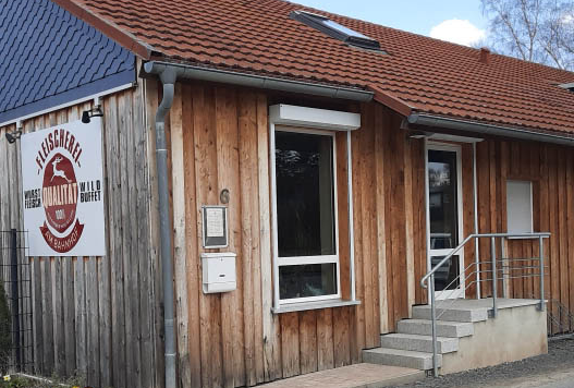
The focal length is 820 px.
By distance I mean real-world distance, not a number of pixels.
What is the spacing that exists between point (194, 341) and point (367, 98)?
3606 mm

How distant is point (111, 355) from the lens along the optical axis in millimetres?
8972

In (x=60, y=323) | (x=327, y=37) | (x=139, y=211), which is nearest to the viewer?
(x=139, y=211)

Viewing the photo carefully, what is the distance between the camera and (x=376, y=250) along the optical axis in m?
10.2

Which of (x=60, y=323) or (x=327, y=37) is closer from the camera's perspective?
(x=60, y=323)

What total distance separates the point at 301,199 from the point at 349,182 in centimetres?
65

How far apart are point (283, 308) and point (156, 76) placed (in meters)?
2.96

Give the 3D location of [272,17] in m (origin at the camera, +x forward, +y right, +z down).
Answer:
(12.74, -0.22, -2.76)

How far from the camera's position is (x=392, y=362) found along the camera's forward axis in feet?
31.9

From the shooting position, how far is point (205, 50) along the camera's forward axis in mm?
8741

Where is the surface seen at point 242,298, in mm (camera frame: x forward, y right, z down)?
(8861, -481, 1120)

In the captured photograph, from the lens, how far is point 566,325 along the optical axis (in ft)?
42.9

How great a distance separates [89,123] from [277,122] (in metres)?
2.10

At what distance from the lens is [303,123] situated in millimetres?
9451

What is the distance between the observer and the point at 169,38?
8.77 meters

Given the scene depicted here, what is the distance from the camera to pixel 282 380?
359 inches

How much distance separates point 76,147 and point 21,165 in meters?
1.53

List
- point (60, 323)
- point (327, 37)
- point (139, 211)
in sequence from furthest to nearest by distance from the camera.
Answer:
1. point (327, 37)
2. point (60, 323)
3. point (139, 211)

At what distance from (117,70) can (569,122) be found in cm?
806

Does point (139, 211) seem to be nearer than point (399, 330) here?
Yes

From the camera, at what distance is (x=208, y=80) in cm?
834

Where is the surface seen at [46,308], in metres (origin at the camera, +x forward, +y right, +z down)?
(10.18, -2.97, 1.41)
